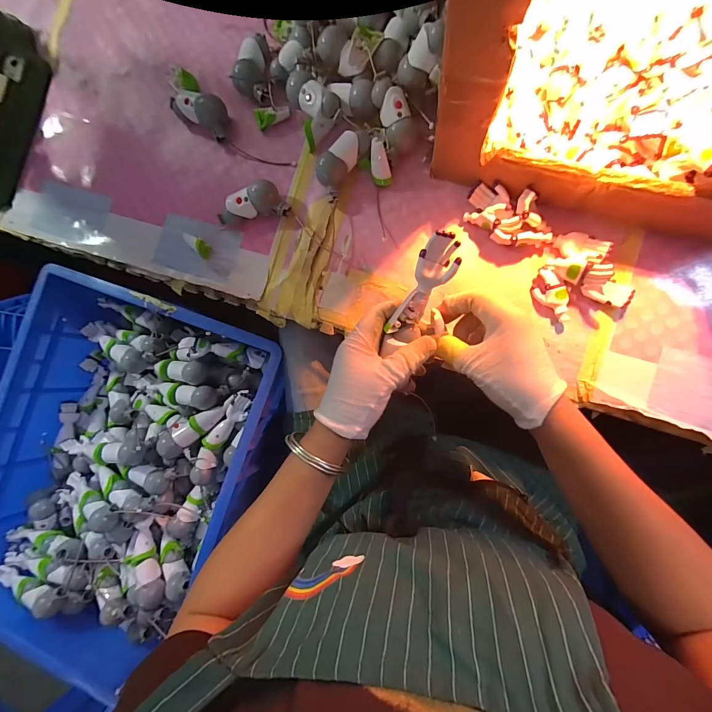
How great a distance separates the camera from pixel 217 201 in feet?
1.442

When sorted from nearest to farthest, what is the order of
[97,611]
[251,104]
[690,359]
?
1. [690,359]
2. [251,104]
3. [97,611]

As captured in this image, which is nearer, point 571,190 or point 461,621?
point 461,621

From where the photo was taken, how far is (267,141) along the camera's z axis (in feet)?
1.428

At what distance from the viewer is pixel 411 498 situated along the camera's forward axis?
0.388 m

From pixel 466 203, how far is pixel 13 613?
86.1cm

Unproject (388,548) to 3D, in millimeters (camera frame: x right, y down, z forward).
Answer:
(25, 149, 268)

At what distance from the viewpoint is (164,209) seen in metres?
0.448

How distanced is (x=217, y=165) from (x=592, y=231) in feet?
1.479

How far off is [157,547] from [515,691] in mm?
538

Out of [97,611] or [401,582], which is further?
[97,611]

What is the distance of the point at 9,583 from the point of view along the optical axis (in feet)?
1.767

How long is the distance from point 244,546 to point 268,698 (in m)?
0.140

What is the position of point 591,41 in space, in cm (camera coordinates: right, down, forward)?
(22.4, -29.8, 32.8)

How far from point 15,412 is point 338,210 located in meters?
0.585

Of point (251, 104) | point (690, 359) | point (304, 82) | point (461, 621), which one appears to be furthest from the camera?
point (251, 104)

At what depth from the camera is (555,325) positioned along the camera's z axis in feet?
1.207

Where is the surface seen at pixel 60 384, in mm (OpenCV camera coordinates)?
(-500, 48, 585)

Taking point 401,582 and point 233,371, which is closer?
point 401,582

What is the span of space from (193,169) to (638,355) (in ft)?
1.843

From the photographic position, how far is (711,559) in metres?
0.265

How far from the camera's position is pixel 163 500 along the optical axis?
21.21 inches

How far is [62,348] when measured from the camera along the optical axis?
1.880 ft
